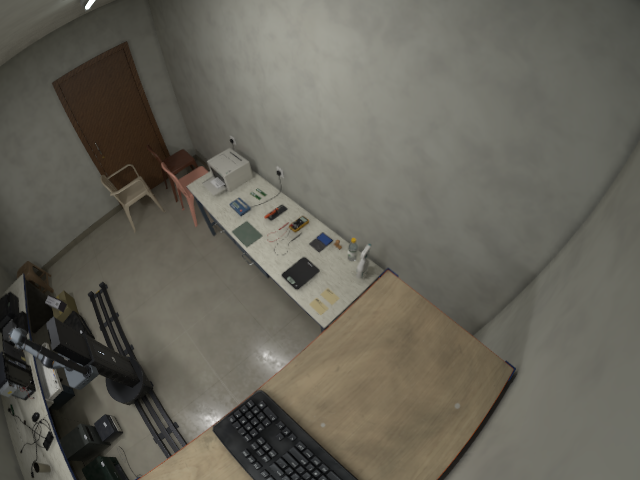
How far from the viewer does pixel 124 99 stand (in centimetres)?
272.7

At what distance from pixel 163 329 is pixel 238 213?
1416 mm

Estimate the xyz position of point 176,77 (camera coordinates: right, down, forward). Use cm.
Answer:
(-170.8, -193.4, 283.5)

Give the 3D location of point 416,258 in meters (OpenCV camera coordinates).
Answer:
(0.565, 0.108, 1.655)

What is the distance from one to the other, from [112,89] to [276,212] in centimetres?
261.8

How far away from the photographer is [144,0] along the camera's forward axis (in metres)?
2.119

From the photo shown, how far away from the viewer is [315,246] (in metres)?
2.115

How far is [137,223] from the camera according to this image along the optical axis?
3388mm

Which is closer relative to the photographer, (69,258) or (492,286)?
(492,286)

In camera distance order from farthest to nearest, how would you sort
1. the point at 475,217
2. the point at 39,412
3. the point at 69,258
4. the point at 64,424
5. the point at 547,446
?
the point at 69,258 → the point at 64,424 → the point at 39,412 → the point at 475,217 → the point at 547,446

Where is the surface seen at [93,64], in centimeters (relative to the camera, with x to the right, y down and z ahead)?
(-253.2, -196.2, 216.8)

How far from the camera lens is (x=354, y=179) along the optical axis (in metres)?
1.661

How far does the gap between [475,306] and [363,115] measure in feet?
3.906

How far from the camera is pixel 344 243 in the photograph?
2125mm

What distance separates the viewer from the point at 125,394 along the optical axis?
187.5 cm

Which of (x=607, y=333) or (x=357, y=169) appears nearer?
(x=607, y=333)

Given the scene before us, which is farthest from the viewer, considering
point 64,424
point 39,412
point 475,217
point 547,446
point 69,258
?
point 69,258

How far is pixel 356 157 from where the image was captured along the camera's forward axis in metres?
1.530

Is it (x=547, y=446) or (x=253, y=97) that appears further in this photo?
(x=253, y=97)

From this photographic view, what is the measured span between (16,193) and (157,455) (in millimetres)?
3366

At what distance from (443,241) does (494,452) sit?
3.720 ft

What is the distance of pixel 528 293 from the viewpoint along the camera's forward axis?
1.003m

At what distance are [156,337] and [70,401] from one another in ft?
4.454
